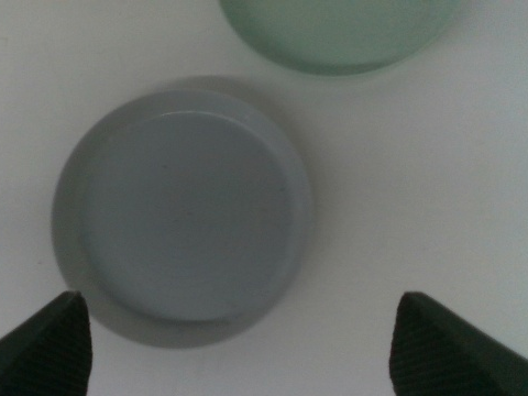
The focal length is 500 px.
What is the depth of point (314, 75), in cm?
37.1
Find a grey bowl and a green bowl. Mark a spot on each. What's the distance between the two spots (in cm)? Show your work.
Grey bowl: pixel (182, 215), depth: about 35.9 cm
Green bowl: pixel (341, 33), depth: about 37.5 cm
Gap across the image: about 18.1 cm
Depth gap = 37.5 - 35.9 = 1.6 cm
Distance = sqrt(gap across the image^2 + depth gap^2) = sqrt(18.1^2 + 1.6^2) = 18.2 cm
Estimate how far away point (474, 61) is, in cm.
35.5
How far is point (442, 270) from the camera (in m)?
0.333
